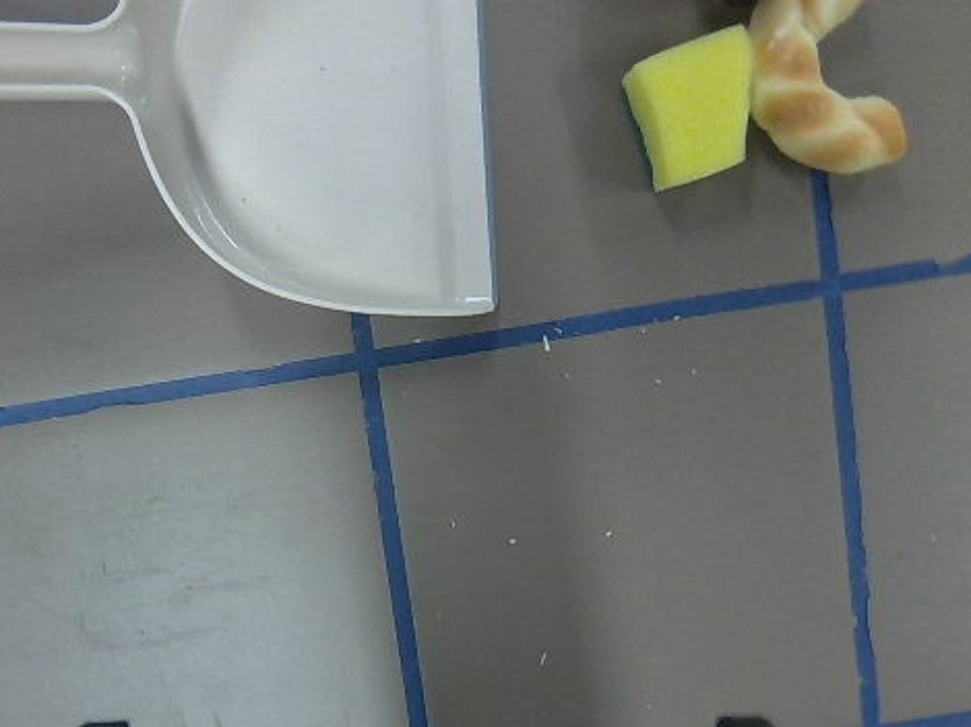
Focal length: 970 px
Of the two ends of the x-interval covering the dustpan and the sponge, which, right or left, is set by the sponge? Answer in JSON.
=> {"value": "right"}
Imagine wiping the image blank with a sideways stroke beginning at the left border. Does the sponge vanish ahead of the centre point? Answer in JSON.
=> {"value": "no"}
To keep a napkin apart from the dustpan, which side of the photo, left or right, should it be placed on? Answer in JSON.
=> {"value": "right"}
